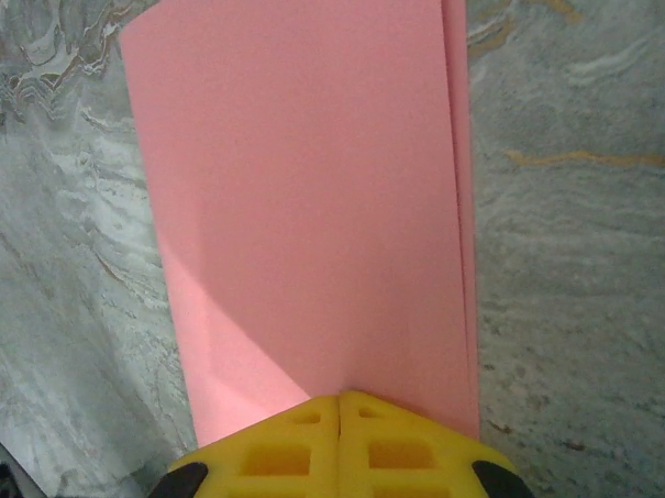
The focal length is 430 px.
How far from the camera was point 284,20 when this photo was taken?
0.280ft

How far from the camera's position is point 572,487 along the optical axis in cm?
6.5

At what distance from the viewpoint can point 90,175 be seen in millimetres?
166

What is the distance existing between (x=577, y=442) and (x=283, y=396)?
0.219 feet

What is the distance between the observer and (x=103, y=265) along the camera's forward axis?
17.4cm

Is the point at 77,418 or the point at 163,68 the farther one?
the point at 77,418

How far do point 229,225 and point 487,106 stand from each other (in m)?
0.068

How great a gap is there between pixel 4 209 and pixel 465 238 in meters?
0.297

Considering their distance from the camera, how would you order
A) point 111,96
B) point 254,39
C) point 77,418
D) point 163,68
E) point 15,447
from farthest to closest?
point 15,447 → point 77,418 → point 111,96 → point 163,68 → point 254,39

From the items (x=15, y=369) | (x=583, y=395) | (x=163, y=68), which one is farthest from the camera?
(x=15, y=369)

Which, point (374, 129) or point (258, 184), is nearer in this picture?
point (374, 129)

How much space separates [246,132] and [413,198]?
45 mm

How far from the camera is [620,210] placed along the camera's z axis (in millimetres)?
55

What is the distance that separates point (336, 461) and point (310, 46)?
7.3cm

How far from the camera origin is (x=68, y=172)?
0.595 feet

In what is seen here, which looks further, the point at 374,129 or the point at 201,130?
the point at 201,130

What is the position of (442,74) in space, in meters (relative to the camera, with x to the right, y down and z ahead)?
(0.017, -0.027, 0.067)

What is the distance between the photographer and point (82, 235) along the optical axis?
183 mm

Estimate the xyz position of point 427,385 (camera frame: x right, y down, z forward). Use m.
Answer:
(0.018, 0.025, 0.079)

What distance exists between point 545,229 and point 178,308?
0.109m

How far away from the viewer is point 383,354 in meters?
0.085

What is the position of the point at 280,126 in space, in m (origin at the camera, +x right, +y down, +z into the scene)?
(-0.011, -0.026, 0.091)

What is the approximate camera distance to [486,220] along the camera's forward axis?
0.067 meters
